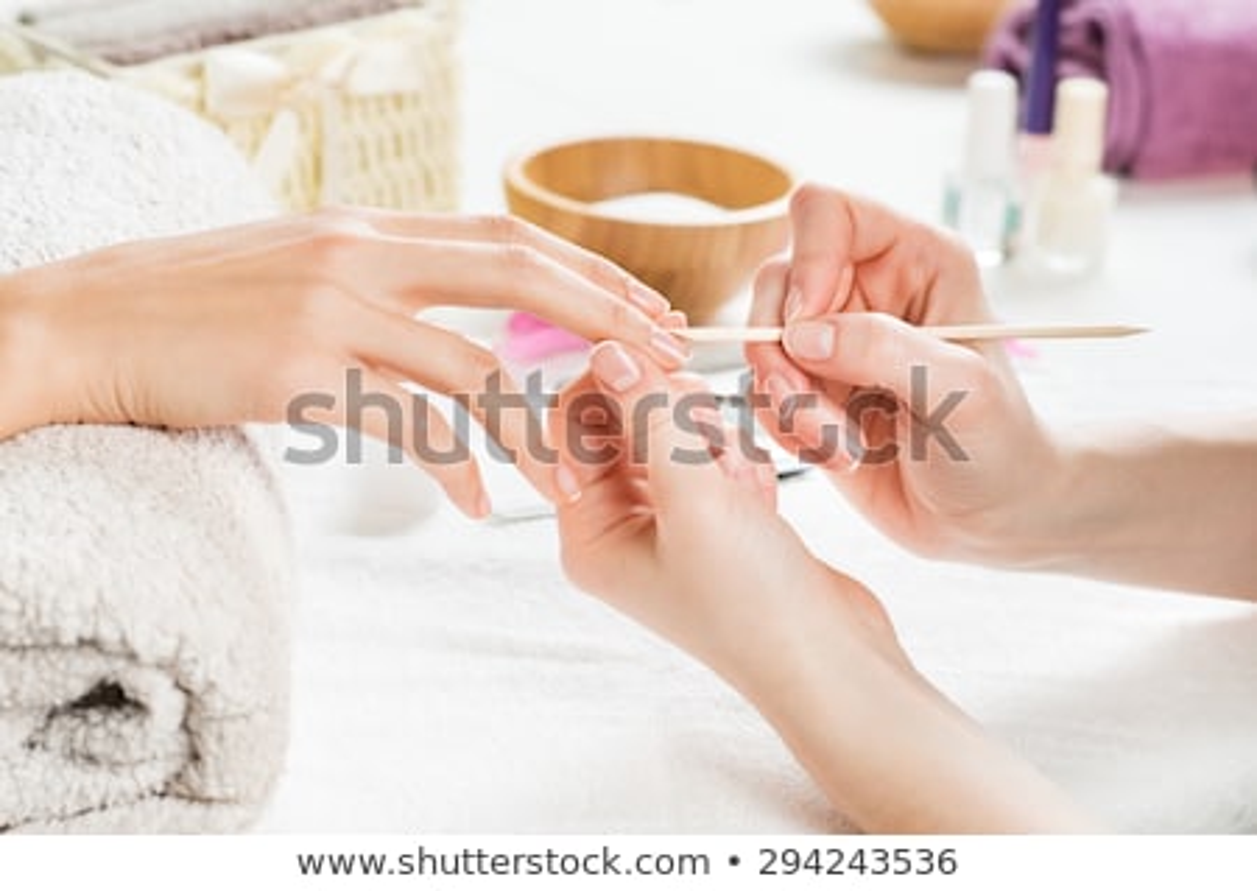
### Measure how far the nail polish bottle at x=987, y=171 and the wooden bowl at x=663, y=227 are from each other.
0.199 m.

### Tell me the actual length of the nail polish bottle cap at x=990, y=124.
0.042 m.

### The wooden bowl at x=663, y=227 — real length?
0.102 m.

